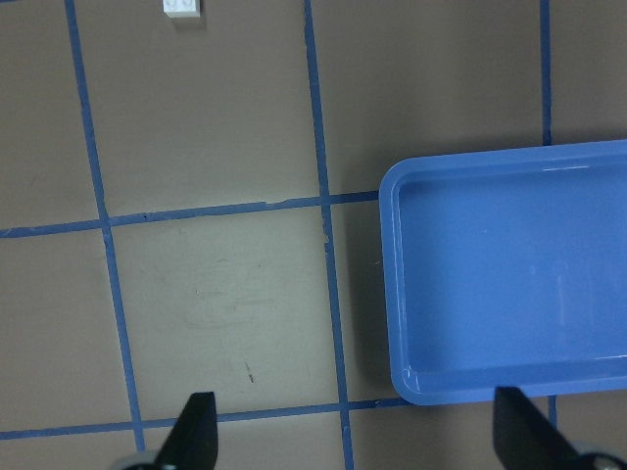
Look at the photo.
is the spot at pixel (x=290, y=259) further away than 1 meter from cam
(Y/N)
N

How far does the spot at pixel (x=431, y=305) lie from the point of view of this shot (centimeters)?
approx. 52.0 centimeters

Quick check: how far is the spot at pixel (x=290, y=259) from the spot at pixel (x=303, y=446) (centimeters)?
approx. 22.4 centimeters

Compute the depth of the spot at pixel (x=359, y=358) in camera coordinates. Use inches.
approx. 20.7 inches

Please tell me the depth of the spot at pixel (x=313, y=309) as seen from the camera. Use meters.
approx. 0.514 meters

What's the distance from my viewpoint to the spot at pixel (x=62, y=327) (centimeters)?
approx. 51.8 centimeters

